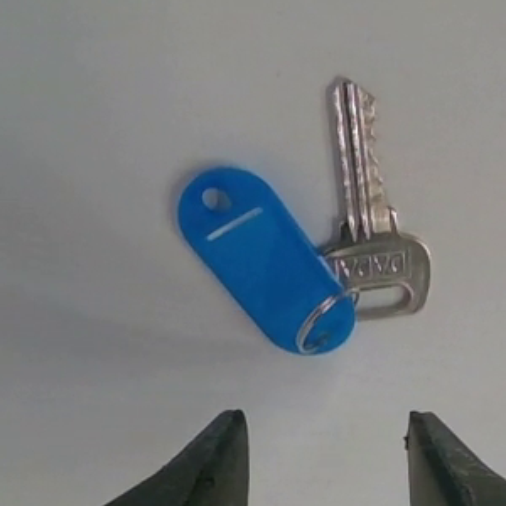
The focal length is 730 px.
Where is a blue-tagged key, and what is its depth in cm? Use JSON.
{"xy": [243, 235], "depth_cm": 15.0}
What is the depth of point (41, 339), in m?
0.165
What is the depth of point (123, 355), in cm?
16.9
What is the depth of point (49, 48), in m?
0.132
